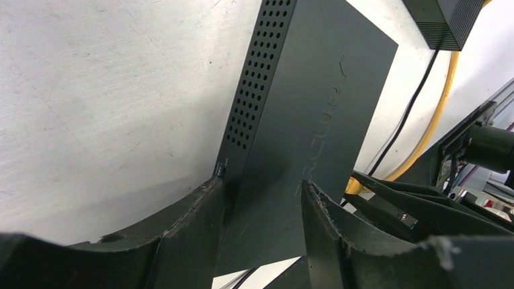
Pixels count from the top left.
the ribbed black box at <443, 6> lateral position vs fingertips ... Right 129 mm.
the ribbed black box at <443, 6> distance along gripper axis ... 136 mm.
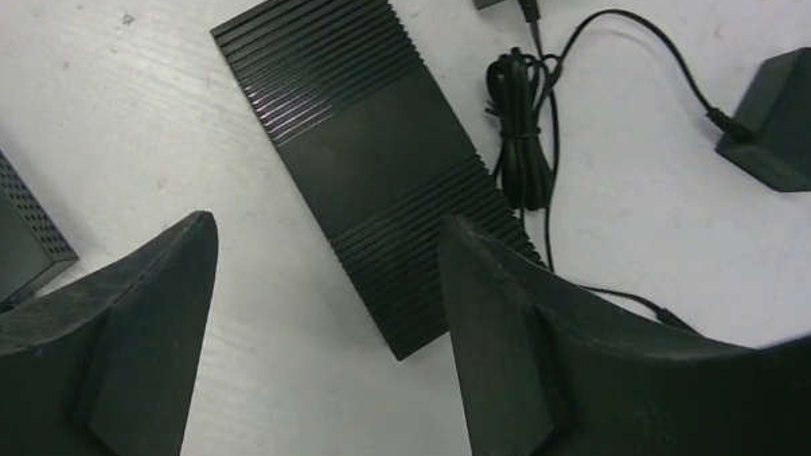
the plug at <804, 105> lateral position vs fingertips ... Right 189 mm.
the plug at <804, 105> distance along gripper axis ... 80 mm.
